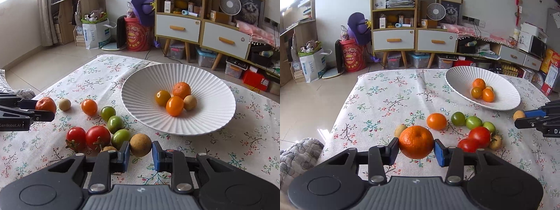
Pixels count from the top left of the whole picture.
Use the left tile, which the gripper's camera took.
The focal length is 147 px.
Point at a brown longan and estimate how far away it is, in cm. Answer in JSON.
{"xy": [140, 144], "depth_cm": 13.3}
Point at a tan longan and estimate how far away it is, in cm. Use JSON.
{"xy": [64, 104], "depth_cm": 27.9}
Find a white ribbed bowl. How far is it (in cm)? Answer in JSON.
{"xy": [210, 122], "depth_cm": 20.6}
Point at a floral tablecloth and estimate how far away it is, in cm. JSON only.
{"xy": [259, 144], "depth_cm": 20.2}
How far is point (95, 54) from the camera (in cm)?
138.3
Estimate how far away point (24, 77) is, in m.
1.171
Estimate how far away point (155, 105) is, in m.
0.268
